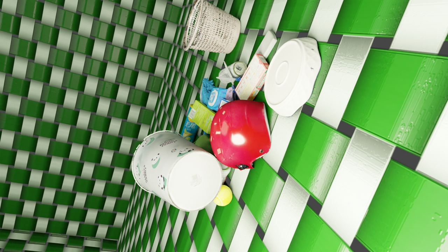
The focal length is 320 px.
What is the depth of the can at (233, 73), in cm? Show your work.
Opposite edges: (216, 77), (246, 65)
Physical span parallel to the image plane ≈ 12.0 cm
Apparent span = √((246 − 216)² + (77 − 65)²) = 32 px
Depth = focal length × physical span / apparent span = 320 × 12.0 / 32 = 120.0 cm
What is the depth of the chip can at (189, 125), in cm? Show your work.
Opposite edges: (192, 104), (182, 135)
Physical span parallel to the image plane ≈ 15.8 cm
Apparent span = √((192 − 182)² + (135 − 104)²) = 33 px
Depth = focal length × physical span / apparent span = 320 × 15.8 / 33 = 153.2 cm
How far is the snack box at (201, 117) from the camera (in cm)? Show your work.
Opposite edges: (195, 100), (209, 133)
Physical span parallel to the image plane ≈ 15.2 cm
Apparent span = √((209 − 195)² + (133 − 100)²) = 36 px
Depth = focal length × physical span / apparent span = 320 × 15.2 / 36 = 135.1 cm
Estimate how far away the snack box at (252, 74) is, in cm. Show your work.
Opposite edges: (263, 56), (239, 99)
Physical span parallel to the image plane ≈ 15.6 cm
Apparent span = √((263 − 239)² + (99 − 56)²) = 49 px
Depth = focal length × physical span / apparent span = 320 × 15.6 / 49 = 101.9 cm
